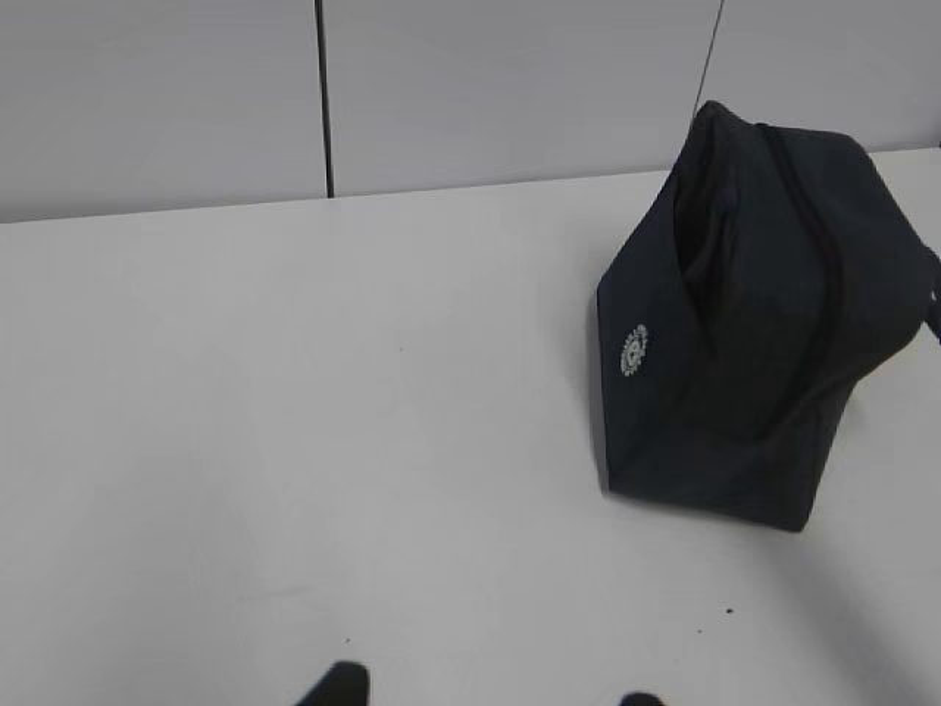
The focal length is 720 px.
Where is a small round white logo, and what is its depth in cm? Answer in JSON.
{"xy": [631, 349], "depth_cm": 43.1}
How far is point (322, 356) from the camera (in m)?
0.489
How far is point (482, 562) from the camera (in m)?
0.398
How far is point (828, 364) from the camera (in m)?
0.348
